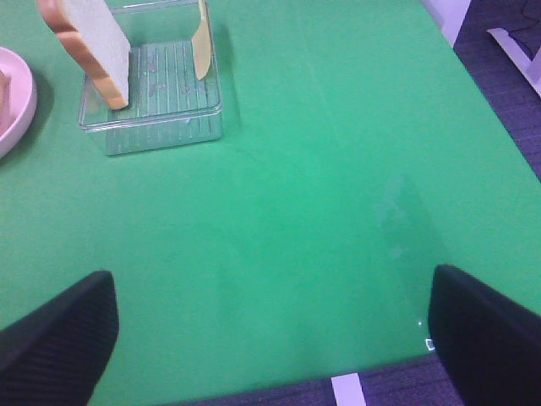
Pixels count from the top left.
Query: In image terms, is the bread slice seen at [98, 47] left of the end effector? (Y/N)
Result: Y
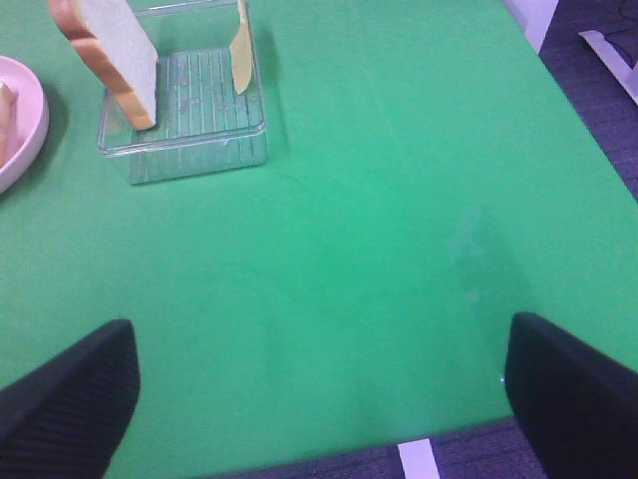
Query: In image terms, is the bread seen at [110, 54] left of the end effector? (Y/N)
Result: Y
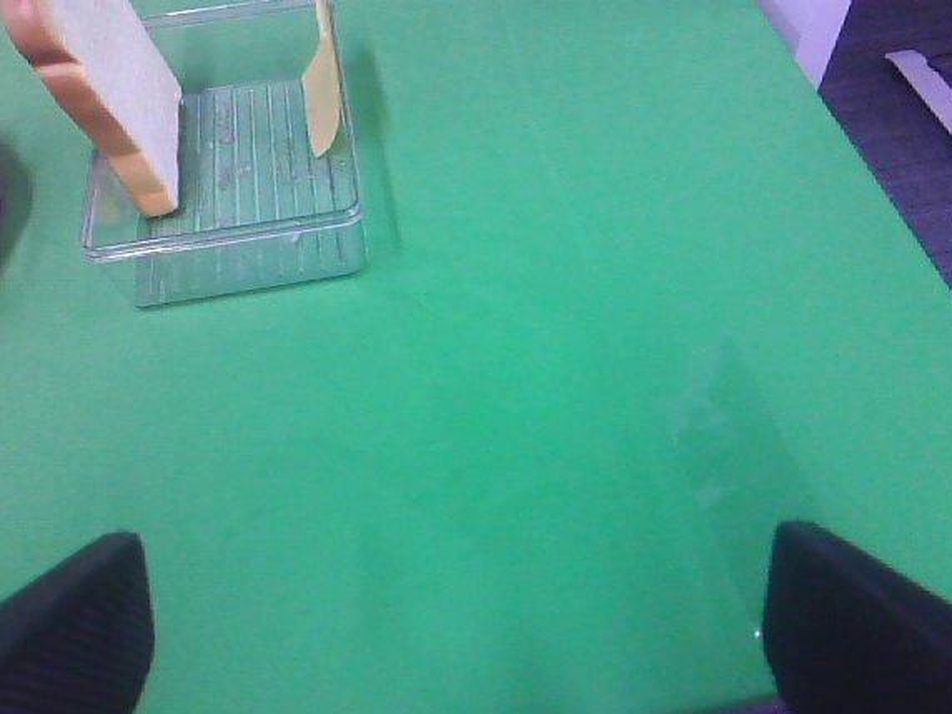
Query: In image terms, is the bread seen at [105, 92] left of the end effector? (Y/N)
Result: Y
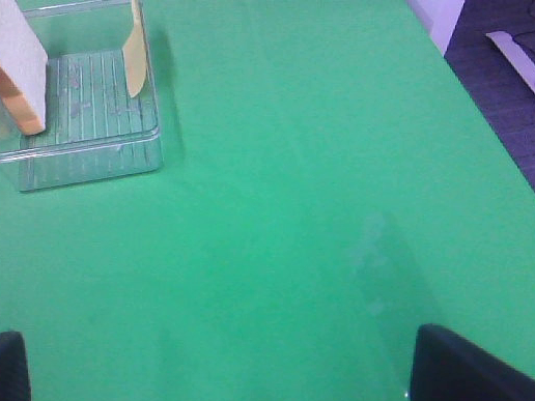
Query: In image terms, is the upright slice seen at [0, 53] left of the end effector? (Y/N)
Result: Y
